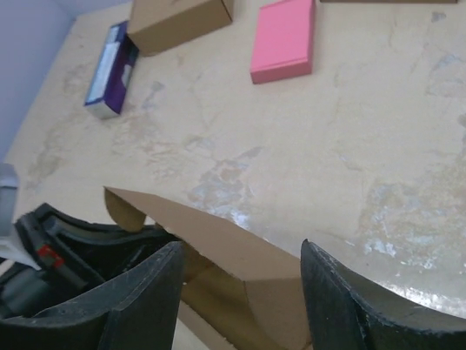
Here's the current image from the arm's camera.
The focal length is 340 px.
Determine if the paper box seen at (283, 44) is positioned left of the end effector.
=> Nope
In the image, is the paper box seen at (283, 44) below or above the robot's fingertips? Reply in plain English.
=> The paper box seen at (283, 44) appears above the robot's fingertips in the image.
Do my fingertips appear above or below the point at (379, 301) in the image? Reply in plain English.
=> The fingertips appear above the point at (379, 301) in the image.
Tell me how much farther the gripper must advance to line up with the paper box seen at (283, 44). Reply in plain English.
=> Along where the gripper points, the separation between its tips and the paper box seen at (283, 44) is 0.379 m.
